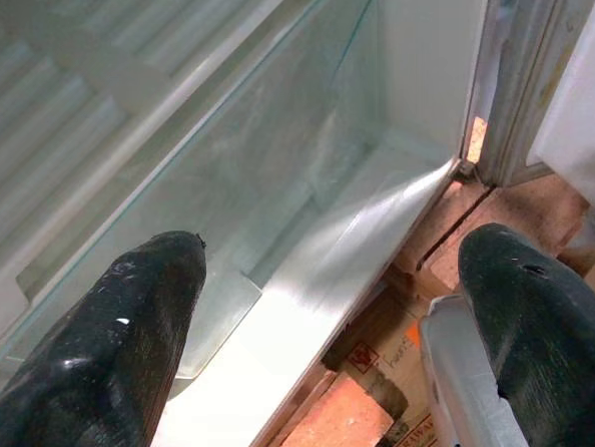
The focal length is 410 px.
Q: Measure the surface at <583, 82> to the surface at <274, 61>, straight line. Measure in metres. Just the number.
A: 0.219
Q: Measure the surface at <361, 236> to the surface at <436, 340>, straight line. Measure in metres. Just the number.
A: 0.144
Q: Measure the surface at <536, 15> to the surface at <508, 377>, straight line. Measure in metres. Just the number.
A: 0.273
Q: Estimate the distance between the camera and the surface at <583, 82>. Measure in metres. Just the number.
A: 0.282
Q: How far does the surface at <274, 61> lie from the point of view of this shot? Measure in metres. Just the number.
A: 0.256
